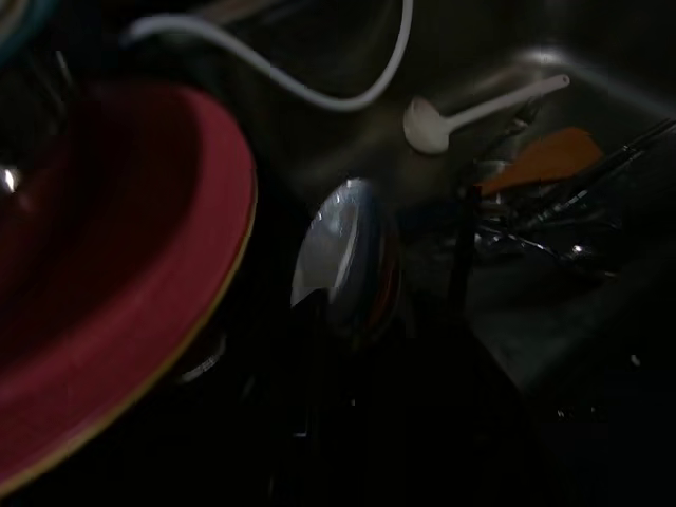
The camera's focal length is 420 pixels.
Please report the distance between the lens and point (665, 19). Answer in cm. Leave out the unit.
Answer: 46.9
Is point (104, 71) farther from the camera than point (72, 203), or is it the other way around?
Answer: point (104, 71)
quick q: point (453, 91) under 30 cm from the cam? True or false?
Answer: false
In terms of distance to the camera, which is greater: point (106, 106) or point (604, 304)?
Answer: point (106, 106)
